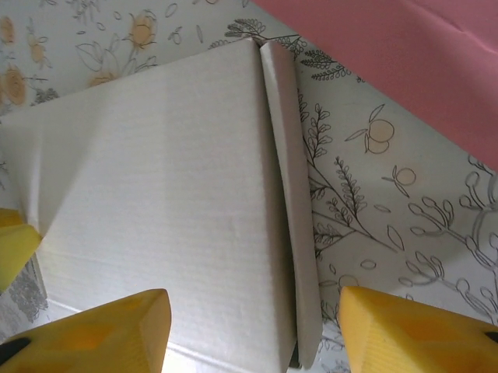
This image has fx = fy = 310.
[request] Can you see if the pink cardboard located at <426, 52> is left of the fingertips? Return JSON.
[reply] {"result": false}
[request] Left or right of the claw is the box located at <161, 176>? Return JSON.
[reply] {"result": "left"}
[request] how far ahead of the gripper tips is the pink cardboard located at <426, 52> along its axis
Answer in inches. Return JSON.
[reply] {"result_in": 1.4}
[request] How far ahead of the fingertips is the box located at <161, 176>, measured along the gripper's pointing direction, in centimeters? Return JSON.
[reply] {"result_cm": 5.4}
